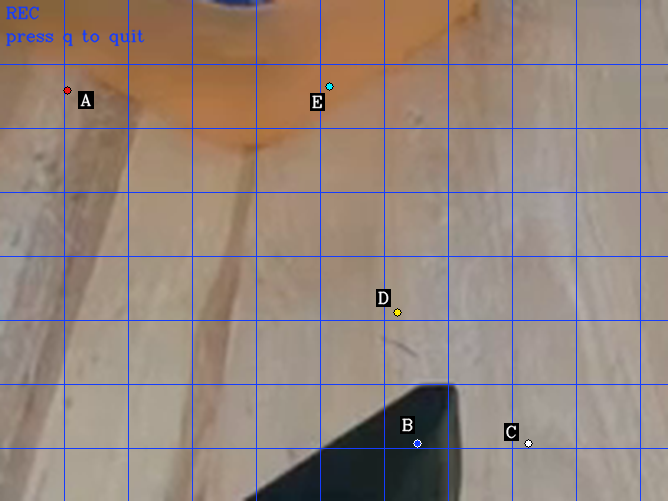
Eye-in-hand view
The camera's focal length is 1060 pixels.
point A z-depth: 45 centimeters
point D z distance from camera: 36 centimeters
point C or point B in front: point B
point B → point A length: 39 centimeters
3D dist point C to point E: 18 centimeters
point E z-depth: 44 centimeters
